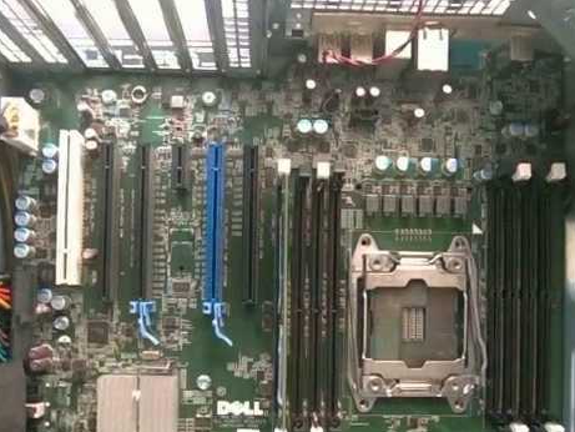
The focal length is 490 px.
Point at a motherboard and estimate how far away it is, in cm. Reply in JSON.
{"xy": [303, 262], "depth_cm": 28.7}
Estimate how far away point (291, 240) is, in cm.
28.7
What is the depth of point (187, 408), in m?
0.28
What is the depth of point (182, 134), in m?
0.29
